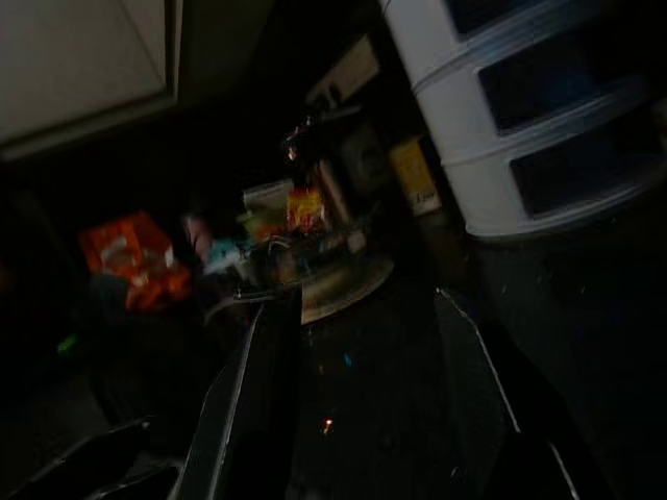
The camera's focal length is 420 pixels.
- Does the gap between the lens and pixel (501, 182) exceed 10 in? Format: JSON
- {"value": true}
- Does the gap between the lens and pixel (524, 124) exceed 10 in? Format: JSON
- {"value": true}
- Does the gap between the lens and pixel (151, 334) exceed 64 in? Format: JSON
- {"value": false}
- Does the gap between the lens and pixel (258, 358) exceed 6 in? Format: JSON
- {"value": false}
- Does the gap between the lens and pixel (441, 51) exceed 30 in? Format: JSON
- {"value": false}
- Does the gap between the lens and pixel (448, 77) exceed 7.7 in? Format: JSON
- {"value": true}
